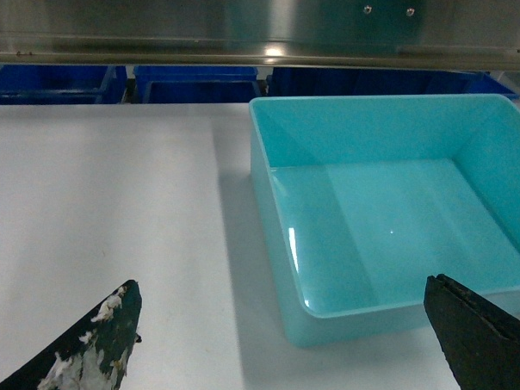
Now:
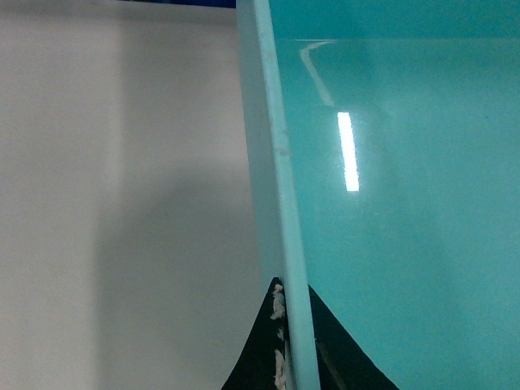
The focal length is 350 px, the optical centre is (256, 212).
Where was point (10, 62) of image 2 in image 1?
[47, 138]
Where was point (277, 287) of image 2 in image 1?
on the gripper
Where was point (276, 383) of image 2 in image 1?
on the gripper
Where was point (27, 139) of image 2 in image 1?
[55, 187]
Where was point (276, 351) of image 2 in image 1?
on the gripper
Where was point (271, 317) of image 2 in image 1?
on the gripper
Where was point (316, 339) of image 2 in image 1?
on the gripper
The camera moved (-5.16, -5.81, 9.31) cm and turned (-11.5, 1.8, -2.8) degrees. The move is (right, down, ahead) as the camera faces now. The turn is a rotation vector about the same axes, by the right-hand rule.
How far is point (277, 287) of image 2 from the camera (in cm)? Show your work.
Same point in image 1: it moves with the camera, so can't triangulate
Depth ≈ 8.2 cm
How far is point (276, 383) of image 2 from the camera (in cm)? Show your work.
Same point in image 1: it moves with the camera, so can't triangulate
Depth ≈ 6.3 cm
